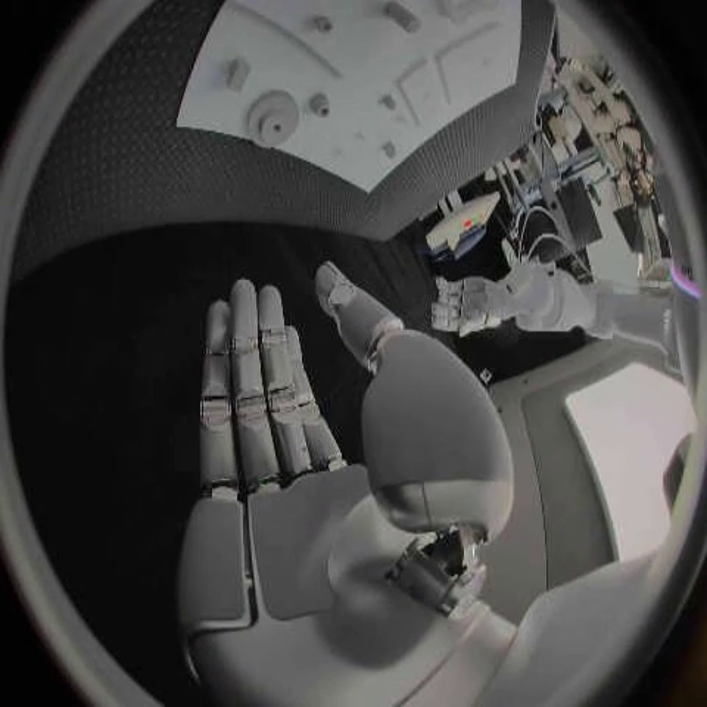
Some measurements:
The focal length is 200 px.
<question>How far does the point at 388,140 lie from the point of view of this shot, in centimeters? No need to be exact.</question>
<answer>Roughly 26 cm.</answer>
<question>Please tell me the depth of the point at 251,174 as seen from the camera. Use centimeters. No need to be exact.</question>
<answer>Roughly 21 cm.</answer>
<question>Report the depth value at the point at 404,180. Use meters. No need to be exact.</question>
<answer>Roughly 0.41 m.</answer>
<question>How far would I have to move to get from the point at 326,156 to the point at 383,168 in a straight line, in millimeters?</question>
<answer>Roughly 151 mm.</answer>
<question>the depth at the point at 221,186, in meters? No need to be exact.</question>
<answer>Roughly 0.20 m.</answer>
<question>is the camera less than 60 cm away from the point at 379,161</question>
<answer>Yes.</answer>
